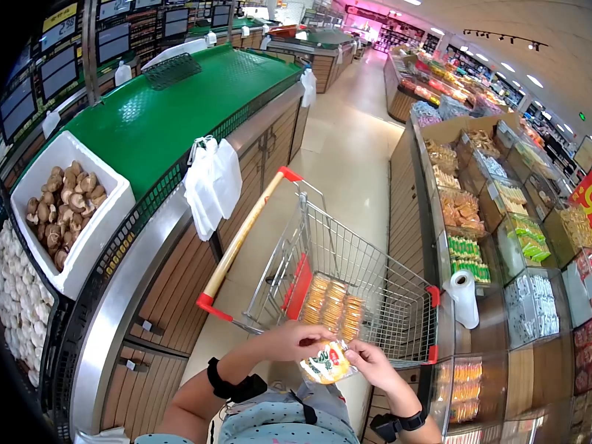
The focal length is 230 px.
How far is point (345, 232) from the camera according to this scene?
0.839 m

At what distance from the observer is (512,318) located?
1.773 feet

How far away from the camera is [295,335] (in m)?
0.291

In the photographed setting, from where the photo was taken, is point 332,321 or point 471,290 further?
point 332,321

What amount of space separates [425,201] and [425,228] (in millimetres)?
229

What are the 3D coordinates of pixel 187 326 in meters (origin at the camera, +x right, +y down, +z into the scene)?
(-0.555, 0.512, 0.956)

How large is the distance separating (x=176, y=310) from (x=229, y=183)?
58.7cm

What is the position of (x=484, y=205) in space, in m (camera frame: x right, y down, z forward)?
(1.104, -0.091, 1.005)

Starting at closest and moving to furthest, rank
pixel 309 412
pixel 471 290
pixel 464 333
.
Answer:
pixel 309 412 < pixel 471 290 < pixel 464 333

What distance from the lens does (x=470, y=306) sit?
2.112 ft

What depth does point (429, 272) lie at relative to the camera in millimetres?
940

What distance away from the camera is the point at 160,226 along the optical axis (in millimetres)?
634

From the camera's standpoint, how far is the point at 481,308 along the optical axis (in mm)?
888

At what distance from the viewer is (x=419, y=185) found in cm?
139.7

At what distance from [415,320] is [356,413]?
74.4cm

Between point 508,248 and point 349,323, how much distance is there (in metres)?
0.798

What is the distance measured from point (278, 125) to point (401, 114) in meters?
3.121

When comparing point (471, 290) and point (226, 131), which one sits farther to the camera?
point (226, 131)

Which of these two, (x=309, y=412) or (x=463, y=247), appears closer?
(x=309, y=412)

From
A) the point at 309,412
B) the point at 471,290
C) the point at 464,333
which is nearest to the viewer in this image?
the point at 309,412

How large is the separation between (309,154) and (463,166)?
5.190 feet

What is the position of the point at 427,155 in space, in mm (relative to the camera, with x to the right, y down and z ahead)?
(901, -462, 1343)

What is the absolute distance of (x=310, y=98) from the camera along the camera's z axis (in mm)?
1755
